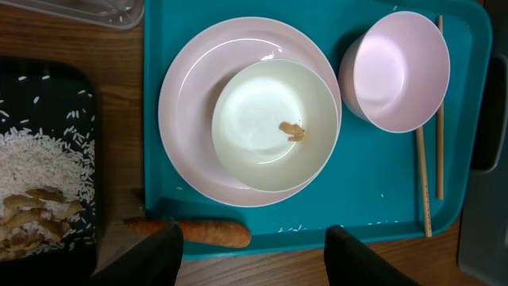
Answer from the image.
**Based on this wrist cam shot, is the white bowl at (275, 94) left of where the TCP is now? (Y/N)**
N

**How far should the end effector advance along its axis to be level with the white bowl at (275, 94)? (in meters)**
0.192m

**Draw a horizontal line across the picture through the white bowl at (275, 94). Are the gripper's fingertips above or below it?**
below

